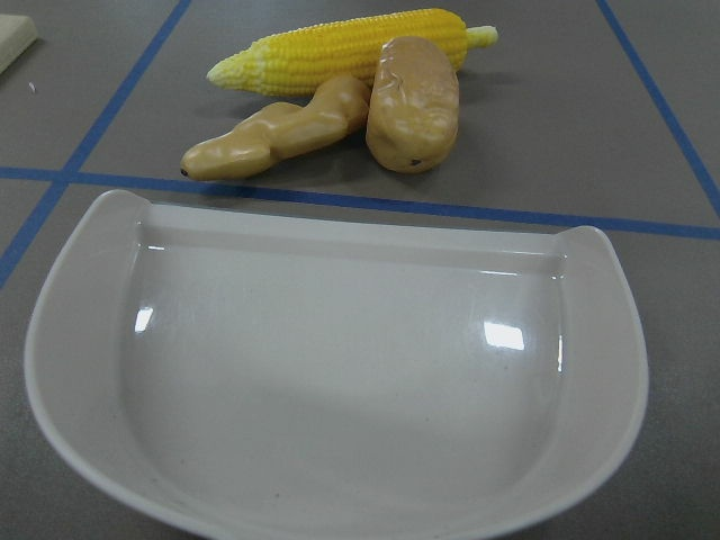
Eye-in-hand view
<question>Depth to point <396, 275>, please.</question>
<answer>It's about 26.7 cm away.</answer>
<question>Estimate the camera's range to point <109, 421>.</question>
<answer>I'd say 20.5 cm.</answer>
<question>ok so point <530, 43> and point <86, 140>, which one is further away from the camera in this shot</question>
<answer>Farther: point <530, 43></answer>
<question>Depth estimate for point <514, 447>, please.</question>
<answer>Looks like 21.2 cm.</answer>
